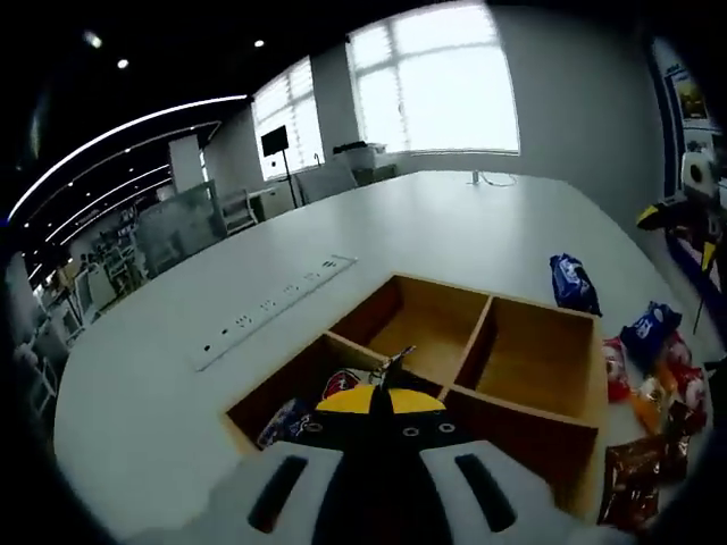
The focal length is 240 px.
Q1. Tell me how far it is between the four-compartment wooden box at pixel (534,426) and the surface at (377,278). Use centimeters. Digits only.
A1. 27

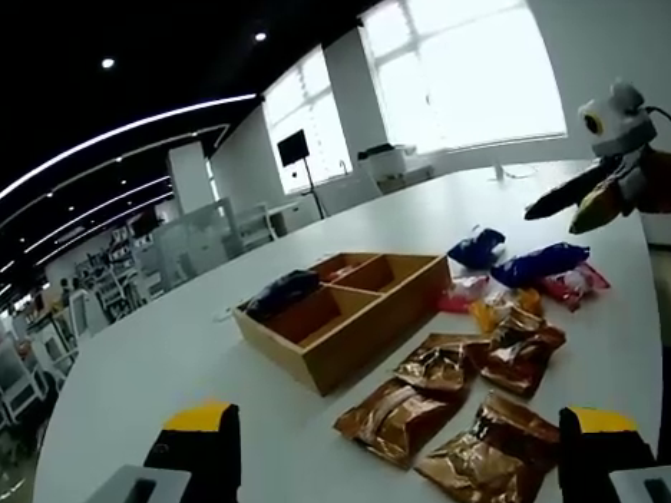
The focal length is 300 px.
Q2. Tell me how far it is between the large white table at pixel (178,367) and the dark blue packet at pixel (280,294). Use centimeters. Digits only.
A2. 21

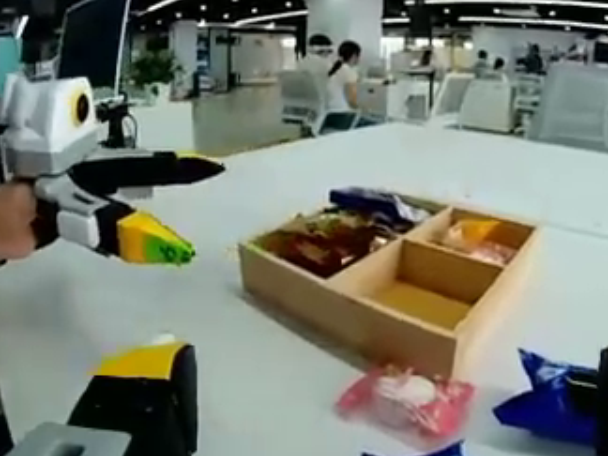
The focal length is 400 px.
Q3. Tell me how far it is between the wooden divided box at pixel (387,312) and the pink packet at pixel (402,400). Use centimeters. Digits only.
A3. 6

